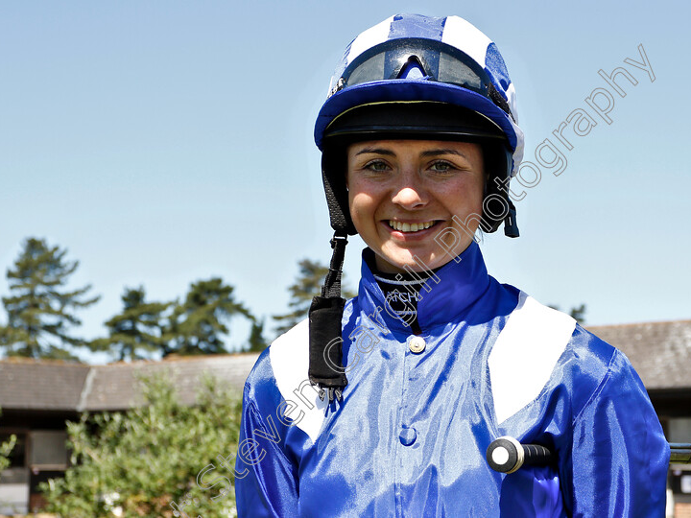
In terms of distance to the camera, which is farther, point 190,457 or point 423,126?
point 190,457

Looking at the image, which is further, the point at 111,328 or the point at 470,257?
the point at 111,328

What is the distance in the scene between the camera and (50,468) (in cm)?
2143

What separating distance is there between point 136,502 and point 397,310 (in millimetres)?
7863

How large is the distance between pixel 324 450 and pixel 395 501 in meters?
0.22

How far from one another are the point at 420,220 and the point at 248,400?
0.64 m

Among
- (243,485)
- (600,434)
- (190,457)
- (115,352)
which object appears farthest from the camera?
(115,352)

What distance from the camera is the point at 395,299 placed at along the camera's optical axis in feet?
7.11

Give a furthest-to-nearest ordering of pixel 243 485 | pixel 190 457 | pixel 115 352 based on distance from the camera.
pixel 115 352 > pixel 190 457 > pixel 243 485

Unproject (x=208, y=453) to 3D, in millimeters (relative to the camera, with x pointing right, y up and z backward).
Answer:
(-1409, -2002, -9068)

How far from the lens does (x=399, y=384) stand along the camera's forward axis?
2011 mm

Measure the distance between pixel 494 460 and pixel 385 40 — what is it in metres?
1.05

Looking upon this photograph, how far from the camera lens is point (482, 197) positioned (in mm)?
2157

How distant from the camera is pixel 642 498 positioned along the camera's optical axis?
5.85ft

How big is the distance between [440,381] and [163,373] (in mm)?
10326

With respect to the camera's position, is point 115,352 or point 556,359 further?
point 115,352

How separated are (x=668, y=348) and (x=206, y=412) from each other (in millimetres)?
10452

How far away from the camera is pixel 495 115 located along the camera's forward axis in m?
2.07

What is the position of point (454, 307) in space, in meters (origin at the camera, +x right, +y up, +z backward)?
(0.26, -0.12, -2.10)

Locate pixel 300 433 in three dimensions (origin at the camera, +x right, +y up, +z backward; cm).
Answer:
(-10, -41, -205)

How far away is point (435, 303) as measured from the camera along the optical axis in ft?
6.84

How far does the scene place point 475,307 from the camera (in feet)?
6.93

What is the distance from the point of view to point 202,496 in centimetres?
868
